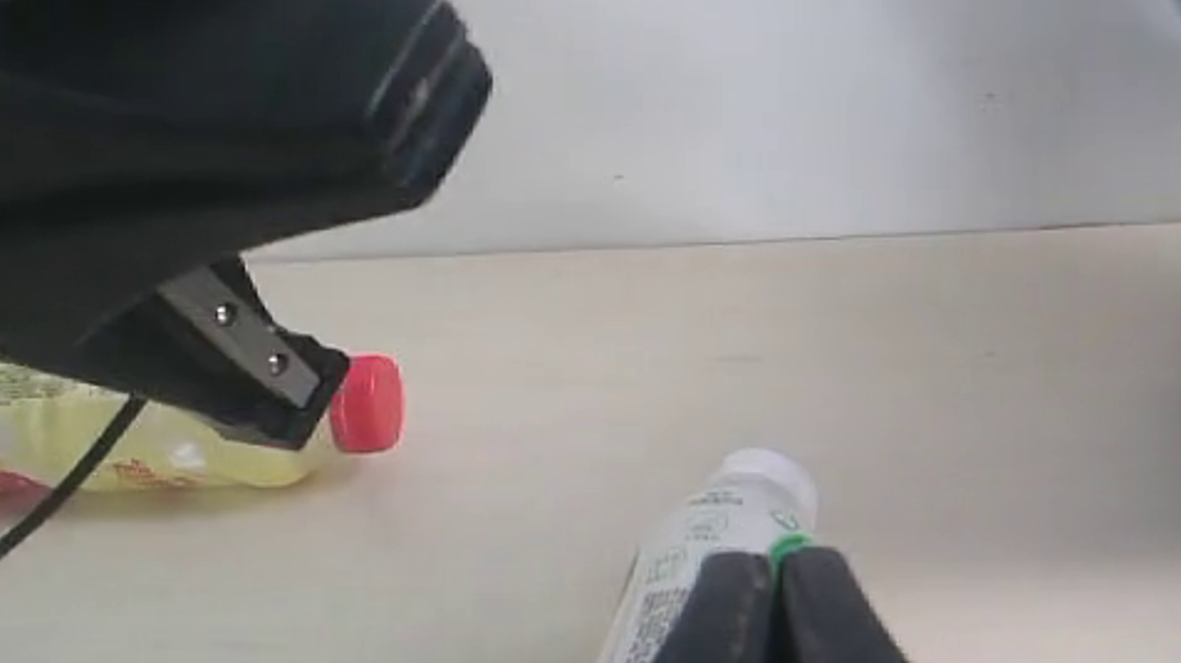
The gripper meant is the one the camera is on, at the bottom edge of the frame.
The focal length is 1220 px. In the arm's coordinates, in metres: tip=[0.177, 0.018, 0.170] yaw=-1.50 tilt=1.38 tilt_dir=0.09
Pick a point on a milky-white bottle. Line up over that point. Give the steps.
Milky-white bottle: at (664, 585)
Going straight down, the gripper lands: below the image
Error right in the image ≈ -0.036 m
Error up in the image ≈ 0.170 m
Image right, in the arm's axes = (cos(yaw), sin(yaw)) = (cos(-1.50), sin(-1.50)) = (0.071, -0.997)
Image up, in the arm's axes = (-sin(yaw), cos(yaw)) = (0.997, 0.071)
Move = error right × image right + error up × image up = -0.036 × (0.071, -0.997) + 0.170 × (0.997, 0.071) = (0.167, 0.048) m
New position = tip + move = (0.177, 0.018) + (0.167, 0.048) = (0.344, 0.066) m
Length of the move = √(0.167² + 0.048²) = 0.174 m
Lined up before moving (within 0.02 m)? 0.174 ≥ 0.02, so no
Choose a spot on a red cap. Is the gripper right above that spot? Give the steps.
Red cap: at (370, 404)
Going straight down, the gripper lands: below the image
Error right in the image ≈ -0.168 m
Error up in the image ≈ 0.318 m
Image right, in the arm's axes = (cos(yaw), sin(yaw)) = (cos(-1.50), sin(-1.50)) = (0.071, -0.997)
Image up, in the arm's axes = (-sin(yaw), cos(yaw)) = (0.997, 0.071)
Move = error right × image right + error up × image up = -0.168 × (0.071, -0.997) + 0.318 × (0.997, 0.071) = (0.305, 0.190) m
New position = tip + move = (0.177, 0.018) + (0.305, 0.190) = (0.482, 0.208) m
Length of the move = √(0.305² + 0.190²) = 0.359 m
Lined up (within 0.02 m)? 0.359 ≥ 0.02, so no
